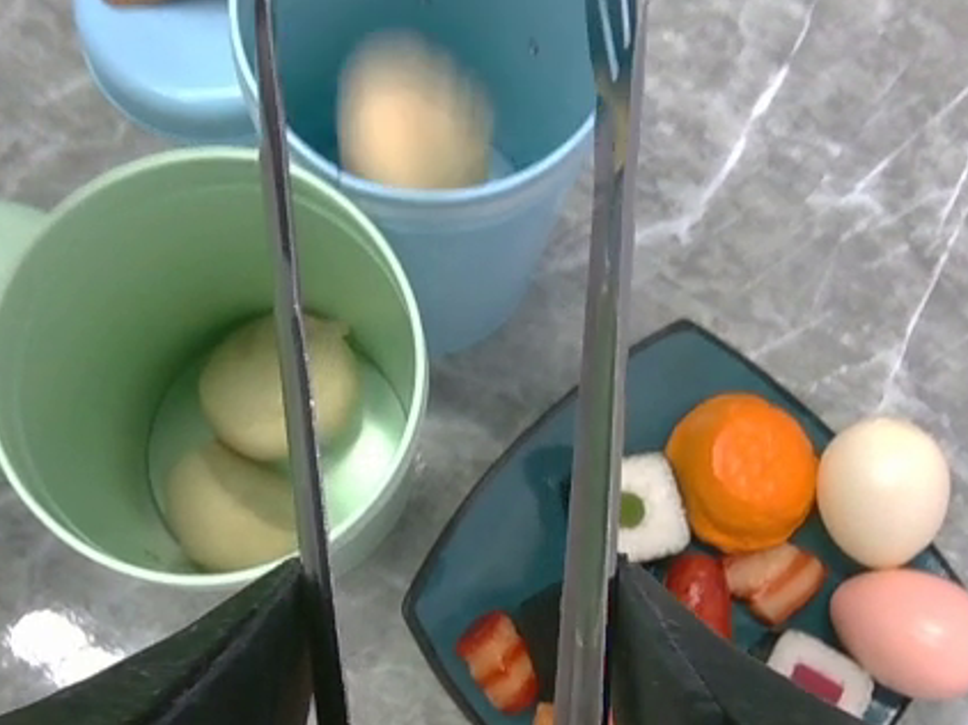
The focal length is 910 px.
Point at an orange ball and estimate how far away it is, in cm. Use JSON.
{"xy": [742, 460], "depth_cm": 34.5}
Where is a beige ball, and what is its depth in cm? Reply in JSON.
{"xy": [411, 115], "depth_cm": 29.7}
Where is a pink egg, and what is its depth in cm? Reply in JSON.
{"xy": [920, 634], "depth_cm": 33.1}
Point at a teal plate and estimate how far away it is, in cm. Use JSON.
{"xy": [498, 554], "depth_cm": 35.1}
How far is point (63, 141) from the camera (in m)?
0.373
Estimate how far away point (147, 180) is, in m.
0.223
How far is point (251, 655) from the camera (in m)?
0.109
